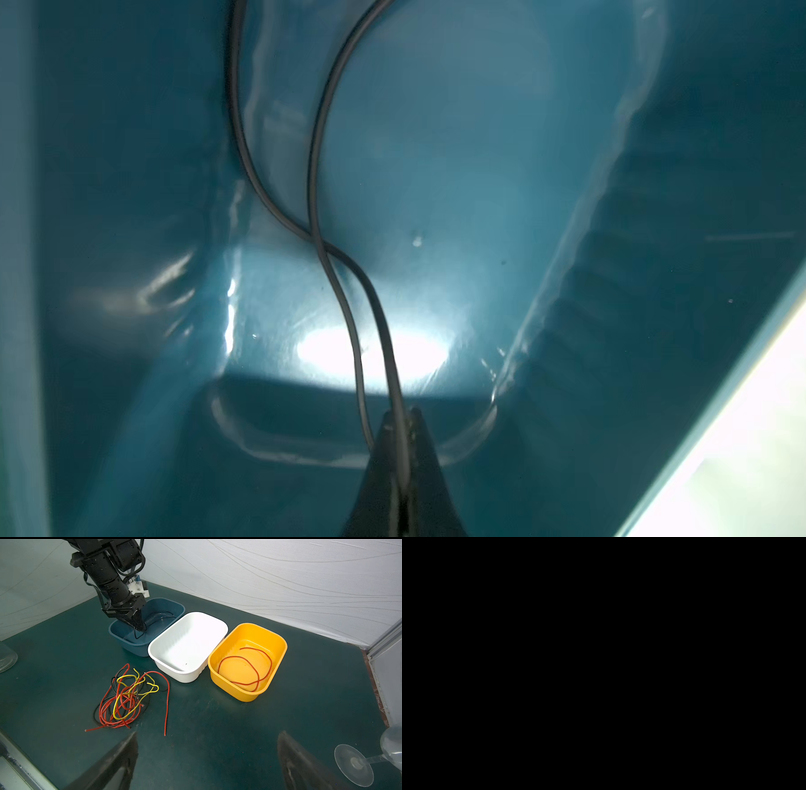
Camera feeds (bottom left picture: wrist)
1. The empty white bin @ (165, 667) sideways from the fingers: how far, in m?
0.10 meters to the left
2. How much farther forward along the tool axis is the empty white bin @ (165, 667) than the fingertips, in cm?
about 25 centimeters
